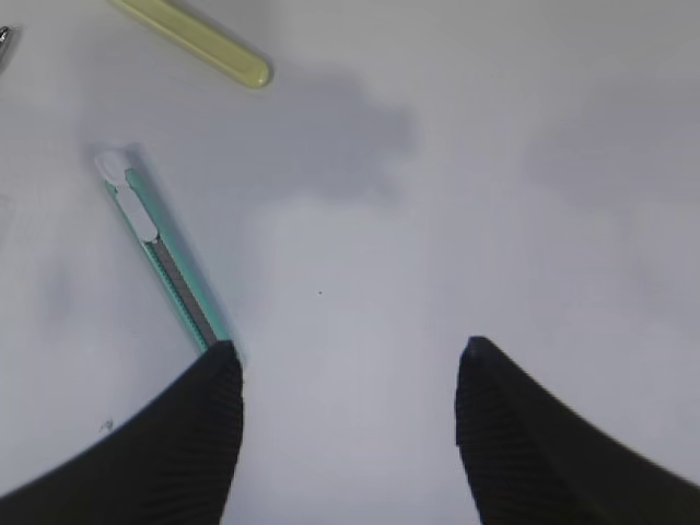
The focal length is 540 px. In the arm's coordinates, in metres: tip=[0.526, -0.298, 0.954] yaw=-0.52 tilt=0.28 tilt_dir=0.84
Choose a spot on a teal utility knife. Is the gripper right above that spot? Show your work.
Teal utility knife: pixel (139, 207)
Spot straight below the gripper: (321, 242)
Offset right in the picture ≈ -0.089 m
Offset up in the picture ≈ 0.021 m
Picture right, in the arm's axes = (cos(yaw), sin(yaw)) = (cos(-0.52), sin(-0.52)) = (0.868, -0.497)
Picture up, in the arm's axes = (-sin(yaw), cos(yaw)) = (0.497, 0.868)
Move = offset right * picture right + offset up * picture up = -0.089 * (0.868, -0.497) + 0.021 * (0.497, 0.868) = (-0.067, 0.062) m
Goal = tip + move = (0.526, -0.298) + (-0.067, 0.062) = (0.459, -0.236) m
Length of the move = sqrt((-0.067)^2 + 0.062^2) = 0.091 m
Lined up (within 0.02 m)? 0.091 >= 0.02, so no
